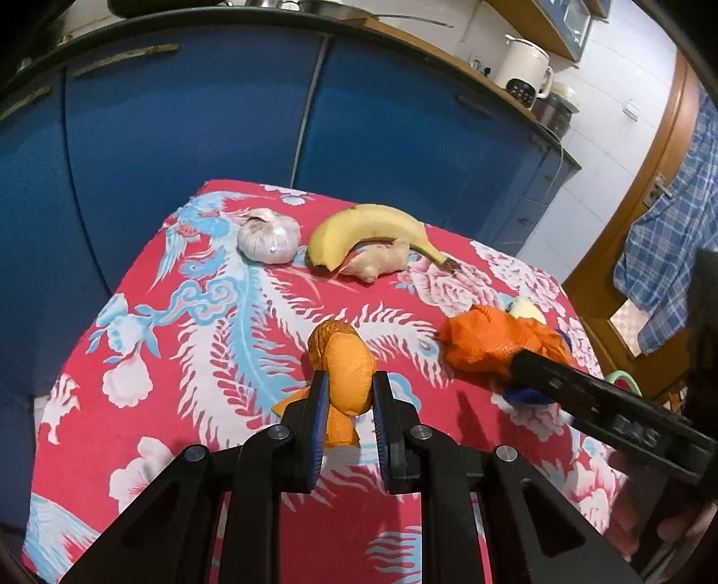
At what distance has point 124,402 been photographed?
0.12 meters

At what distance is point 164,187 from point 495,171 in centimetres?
81.3

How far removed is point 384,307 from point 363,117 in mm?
369

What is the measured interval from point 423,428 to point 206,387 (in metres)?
0.13

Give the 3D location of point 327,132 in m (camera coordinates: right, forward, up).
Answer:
(-0.041, 0.396, 0.292)

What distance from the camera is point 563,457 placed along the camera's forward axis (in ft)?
0.55

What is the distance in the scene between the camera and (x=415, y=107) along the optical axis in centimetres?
41.4

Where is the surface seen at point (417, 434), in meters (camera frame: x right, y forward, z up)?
(0.020, 0.077, -0.039)

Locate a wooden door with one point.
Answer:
[646,193]

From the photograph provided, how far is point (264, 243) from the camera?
20.7 cm

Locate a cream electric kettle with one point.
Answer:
(525, 68)

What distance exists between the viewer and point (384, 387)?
10.6 cm

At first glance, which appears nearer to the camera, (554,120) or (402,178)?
(402,178)

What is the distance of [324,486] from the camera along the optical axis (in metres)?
0.13

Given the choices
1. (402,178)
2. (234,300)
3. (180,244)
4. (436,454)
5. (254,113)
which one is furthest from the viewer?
(402,178)

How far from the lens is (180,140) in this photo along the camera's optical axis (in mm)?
287

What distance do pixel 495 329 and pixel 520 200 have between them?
0.96 m

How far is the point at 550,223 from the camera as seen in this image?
106.5 cm

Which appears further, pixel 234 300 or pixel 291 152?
pixel 291 152
